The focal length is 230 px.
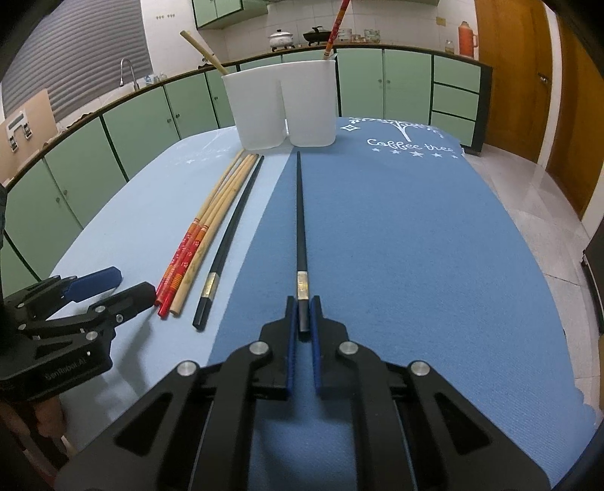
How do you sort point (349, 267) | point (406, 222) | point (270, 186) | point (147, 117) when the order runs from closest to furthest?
point (349, 267), point (406, 222), point (270, 186), point (147, 117)

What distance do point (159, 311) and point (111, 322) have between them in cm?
3.8

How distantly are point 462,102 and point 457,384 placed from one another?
1885 mm

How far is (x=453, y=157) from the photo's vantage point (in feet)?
0.824

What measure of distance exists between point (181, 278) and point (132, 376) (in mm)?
82

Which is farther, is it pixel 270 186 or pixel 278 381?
pixel 270 186

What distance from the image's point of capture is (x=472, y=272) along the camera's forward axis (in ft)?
0.427

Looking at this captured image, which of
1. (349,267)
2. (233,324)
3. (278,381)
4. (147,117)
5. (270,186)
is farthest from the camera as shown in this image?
(147,117)

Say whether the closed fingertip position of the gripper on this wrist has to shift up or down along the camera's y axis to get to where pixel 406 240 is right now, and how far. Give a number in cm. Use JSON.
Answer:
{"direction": "up", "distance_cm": 4.1}

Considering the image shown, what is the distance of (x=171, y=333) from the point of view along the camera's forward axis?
12.4cm

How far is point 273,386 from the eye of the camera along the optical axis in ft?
0.197

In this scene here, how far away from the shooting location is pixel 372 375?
0.197 ft

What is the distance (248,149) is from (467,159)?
174.7cm

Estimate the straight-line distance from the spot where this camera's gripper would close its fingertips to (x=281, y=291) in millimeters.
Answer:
21

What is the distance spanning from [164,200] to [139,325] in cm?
17.7

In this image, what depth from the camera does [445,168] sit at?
0.757ft

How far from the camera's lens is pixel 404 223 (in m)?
0.171

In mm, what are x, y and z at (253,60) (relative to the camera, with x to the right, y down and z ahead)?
(-447, -1678, 1542)

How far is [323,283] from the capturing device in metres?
0.141

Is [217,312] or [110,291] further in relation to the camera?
[110,291]

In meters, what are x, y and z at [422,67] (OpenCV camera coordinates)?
(0.853, -1.273, 1.103)

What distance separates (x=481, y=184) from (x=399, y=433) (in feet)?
0.914

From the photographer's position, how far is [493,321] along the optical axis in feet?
0.335

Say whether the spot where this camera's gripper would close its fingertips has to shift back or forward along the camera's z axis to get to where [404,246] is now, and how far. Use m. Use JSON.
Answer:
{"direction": "forward", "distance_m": 0.026}

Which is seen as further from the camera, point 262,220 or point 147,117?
point 147,117

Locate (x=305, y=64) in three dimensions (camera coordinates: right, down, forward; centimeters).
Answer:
(0.3, -21.6, 21.2)

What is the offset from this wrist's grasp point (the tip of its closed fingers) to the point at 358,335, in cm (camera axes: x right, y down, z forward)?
(2.8, 1.0, -1.4)
